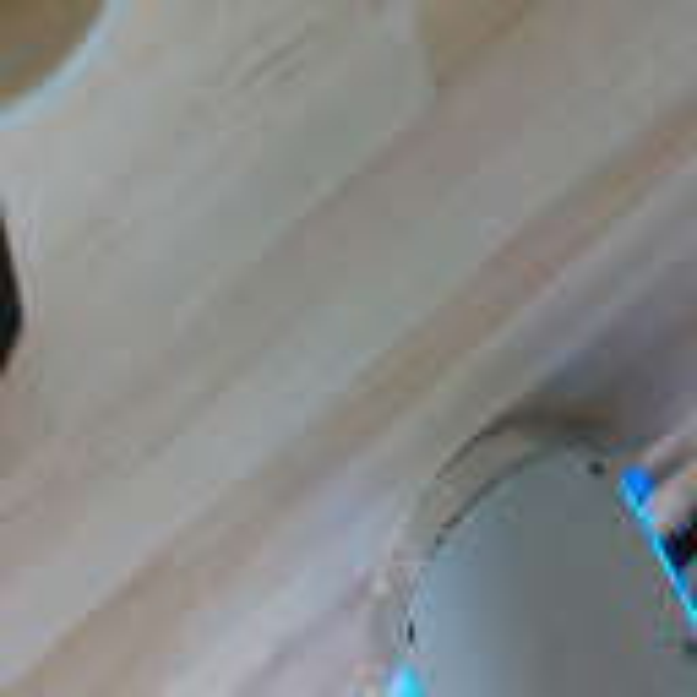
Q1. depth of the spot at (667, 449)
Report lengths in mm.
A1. 447 mm

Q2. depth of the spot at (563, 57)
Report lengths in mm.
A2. 265 mm

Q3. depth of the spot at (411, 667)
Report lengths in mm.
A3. 372 mm

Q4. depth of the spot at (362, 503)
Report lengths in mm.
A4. 355 mm

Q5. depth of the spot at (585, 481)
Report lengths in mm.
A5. 364 mm

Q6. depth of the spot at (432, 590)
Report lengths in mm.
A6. 367 mm

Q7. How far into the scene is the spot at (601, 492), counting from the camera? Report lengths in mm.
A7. 365 mm

